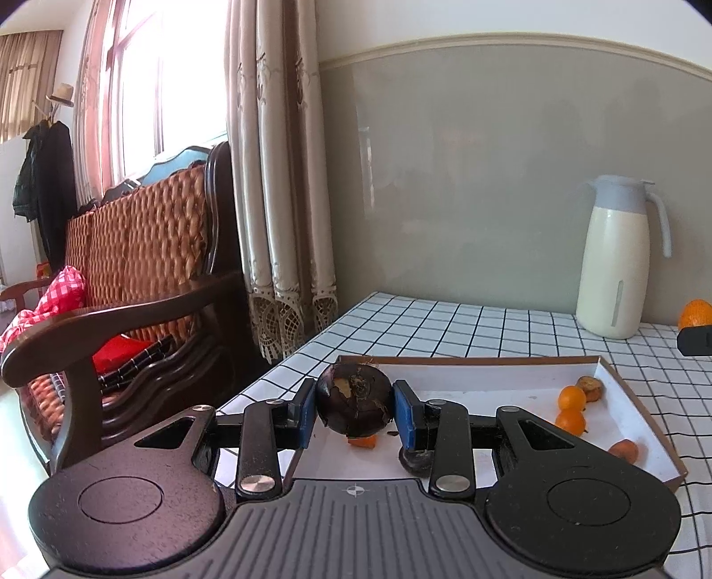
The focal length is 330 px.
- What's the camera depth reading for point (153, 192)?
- Around 839 mm.
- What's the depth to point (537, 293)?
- Around 589 mm.
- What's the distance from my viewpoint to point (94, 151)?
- Depth: 1212 mm.
